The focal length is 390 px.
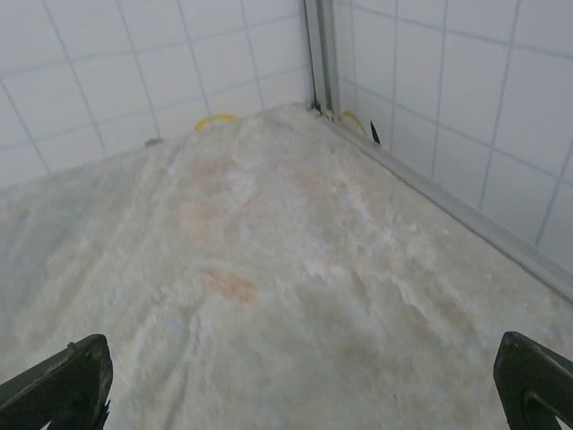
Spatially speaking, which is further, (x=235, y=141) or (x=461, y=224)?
(x=235, y=141)

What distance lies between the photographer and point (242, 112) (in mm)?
568

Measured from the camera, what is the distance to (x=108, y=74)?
0.48 meters

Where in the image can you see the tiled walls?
(171, 60)

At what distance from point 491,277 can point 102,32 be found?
473 millimetres

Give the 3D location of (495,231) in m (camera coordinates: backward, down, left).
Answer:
(-0.301, 0.013, -0.162)

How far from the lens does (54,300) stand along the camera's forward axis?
11.93 inches

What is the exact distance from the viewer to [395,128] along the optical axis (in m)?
0.47

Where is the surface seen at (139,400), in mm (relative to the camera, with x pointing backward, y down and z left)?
(-226, 106, 84)

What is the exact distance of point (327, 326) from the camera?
24.7cm

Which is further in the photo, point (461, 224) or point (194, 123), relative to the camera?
point (194, 123)

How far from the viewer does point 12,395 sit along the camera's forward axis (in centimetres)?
6.6

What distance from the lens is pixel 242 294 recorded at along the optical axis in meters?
0.28

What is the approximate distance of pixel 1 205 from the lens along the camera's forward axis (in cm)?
43.9

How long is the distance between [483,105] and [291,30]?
0.31 metres

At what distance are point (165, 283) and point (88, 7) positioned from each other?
34.0 centimetres

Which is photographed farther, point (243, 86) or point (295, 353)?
point (243, 86)

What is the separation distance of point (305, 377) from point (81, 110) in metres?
0.43
